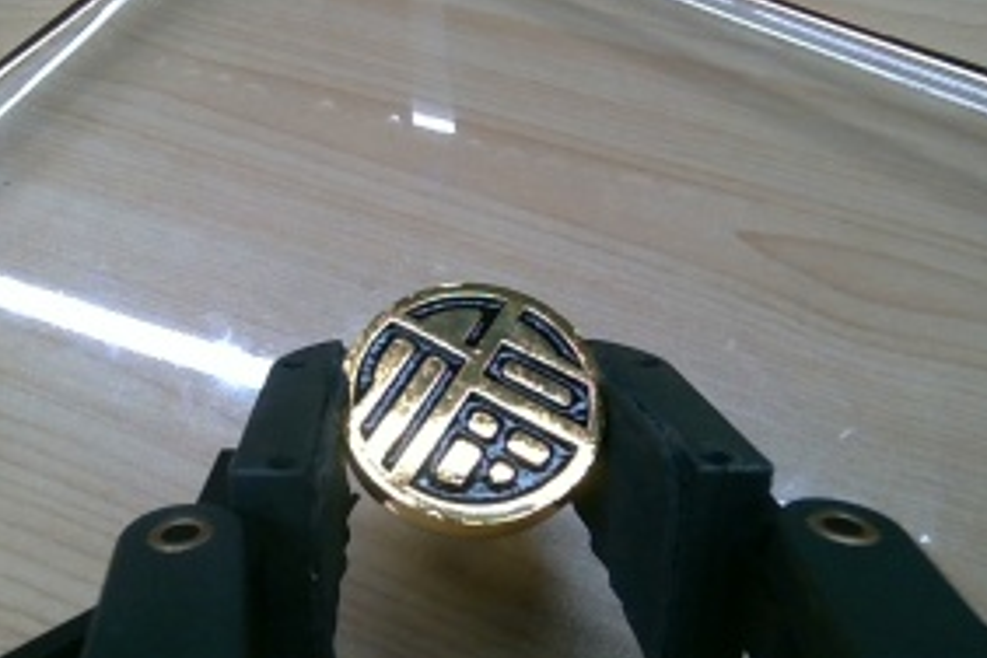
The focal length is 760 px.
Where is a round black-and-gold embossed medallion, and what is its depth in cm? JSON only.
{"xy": [474, 393], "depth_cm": 8.8}
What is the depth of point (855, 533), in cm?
6.6
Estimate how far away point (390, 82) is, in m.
0.172
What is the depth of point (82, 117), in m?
0.166
